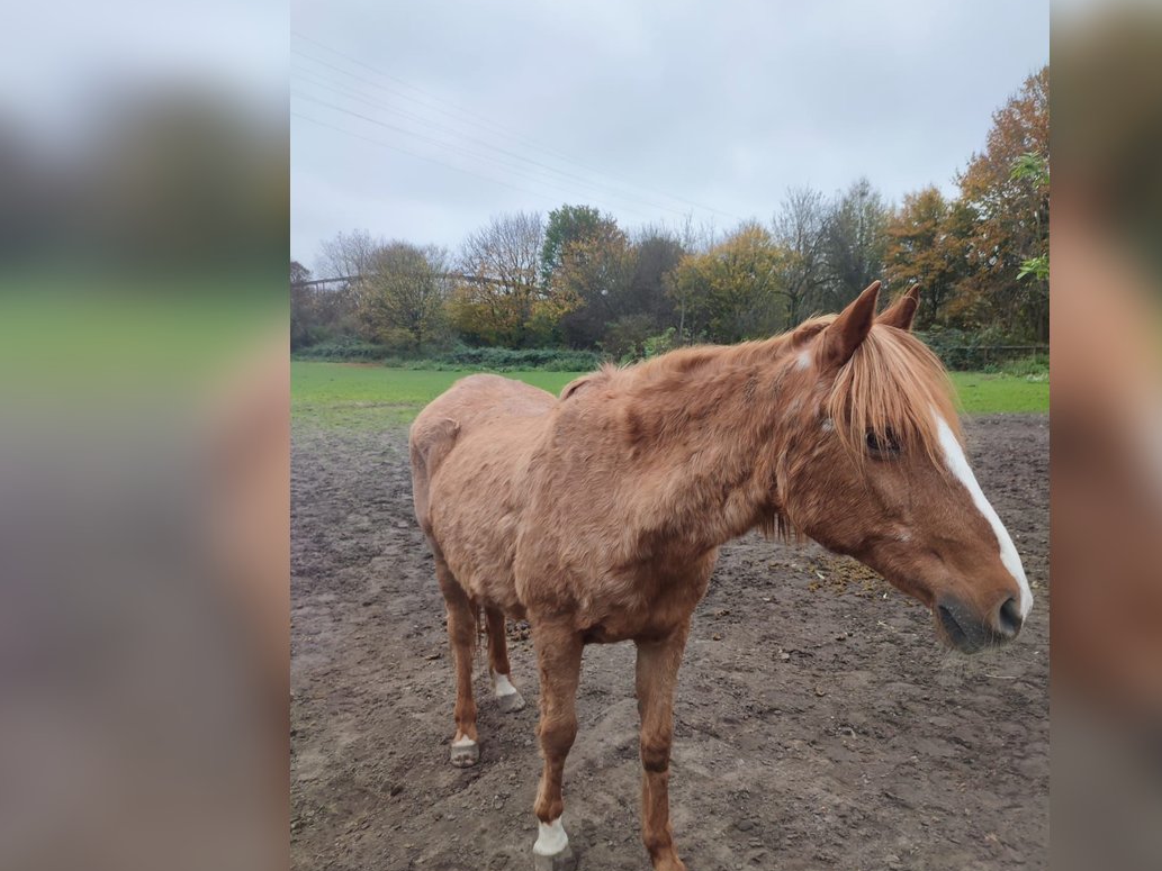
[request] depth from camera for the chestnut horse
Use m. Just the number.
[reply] 1.63
